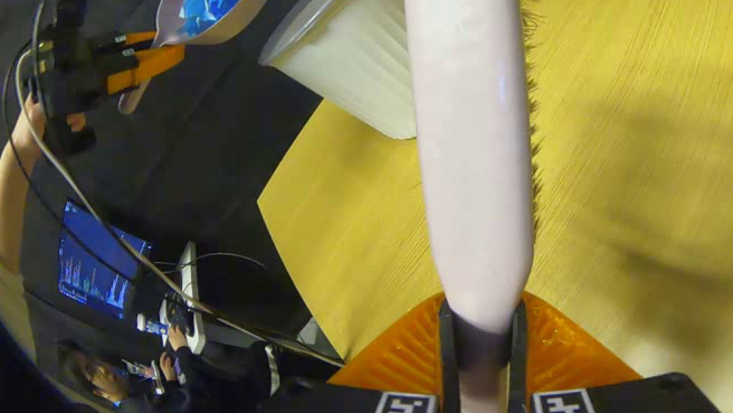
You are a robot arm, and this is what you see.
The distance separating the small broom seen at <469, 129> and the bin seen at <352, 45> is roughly 37.5 centimetres.
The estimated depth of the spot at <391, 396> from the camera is 8.0 centimetres.
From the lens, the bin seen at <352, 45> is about 40.6 centimetres away.
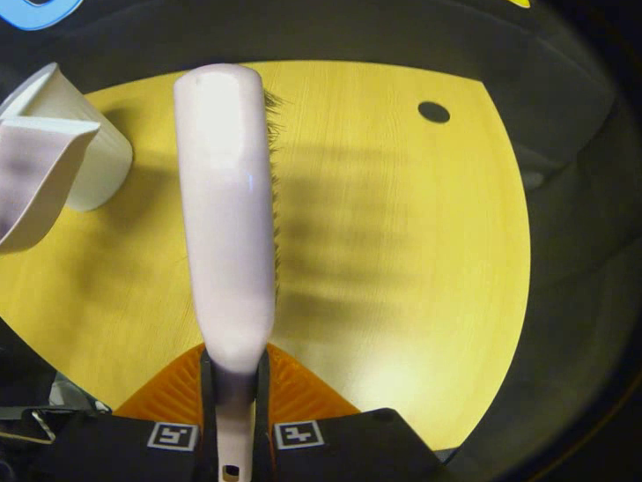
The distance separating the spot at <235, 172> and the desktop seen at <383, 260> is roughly 28.8 centimetres.
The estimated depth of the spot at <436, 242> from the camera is 35.7 centimetres.
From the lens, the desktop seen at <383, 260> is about 35.4 centimetres away.
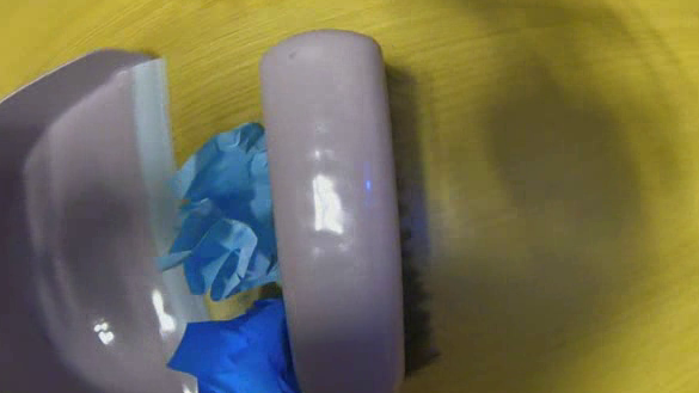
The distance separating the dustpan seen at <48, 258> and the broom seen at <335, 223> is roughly 23.3 centimetres.
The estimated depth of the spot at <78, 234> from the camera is 19.7 centimetres.
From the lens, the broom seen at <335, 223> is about 9.5 centimetres away.
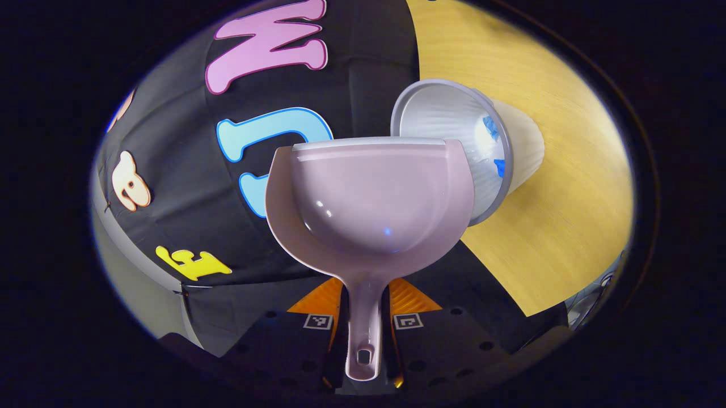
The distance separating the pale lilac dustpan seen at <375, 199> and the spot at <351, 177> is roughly 3.2 centimetres.
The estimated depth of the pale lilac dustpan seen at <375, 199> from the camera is 16.3 centimetres.
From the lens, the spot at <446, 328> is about 6.1 centimetres away.
